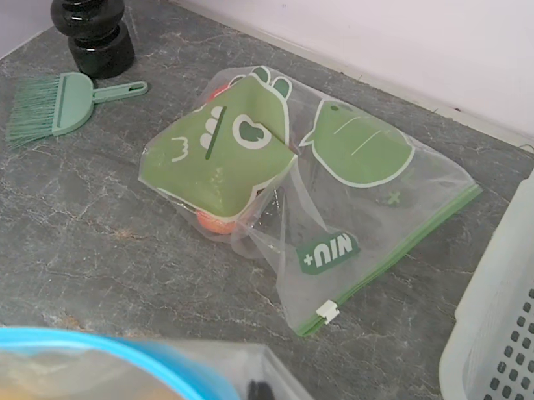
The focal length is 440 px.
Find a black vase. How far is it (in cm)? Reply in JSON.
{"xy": [86, 9], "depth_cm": 60.4}
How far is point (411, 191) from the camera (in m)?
0.412
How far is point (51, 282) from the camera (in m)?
0.465
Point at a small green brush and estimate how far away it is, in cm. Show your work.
Pixel: (56, 101)
Endpoints: (10, 116), (141, 81)
Size in the image = √((141 - 10)² + (116 - 81)²) = 136 px
Actual size ≈ 19.2 cm
Distance = focal length × actual size / size in the image = 440 × 19.2 / 136 = 62.1 cm
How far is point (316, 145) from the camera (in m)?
0.438
